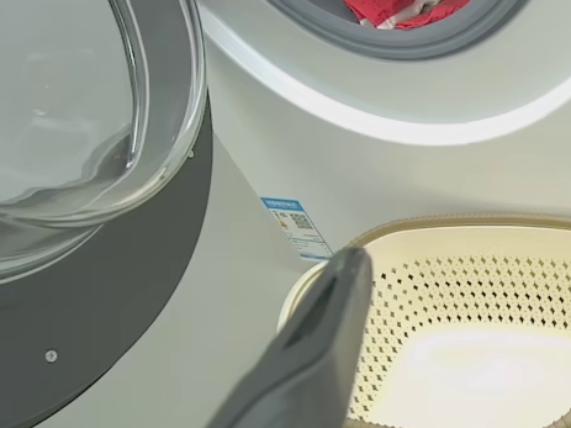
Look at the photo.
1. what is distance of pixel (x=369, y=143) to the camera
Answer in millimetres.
521
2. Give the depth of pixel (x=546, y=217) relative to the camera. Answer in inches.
17.6
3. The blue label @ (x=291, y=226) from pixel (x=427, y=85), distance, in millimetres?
284
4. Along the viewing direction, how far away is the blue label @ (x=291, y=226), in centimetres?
69.7
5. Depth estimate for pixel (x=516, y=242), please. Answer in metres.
0.473
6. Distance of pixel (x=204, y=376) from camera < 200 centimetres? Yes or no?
yes
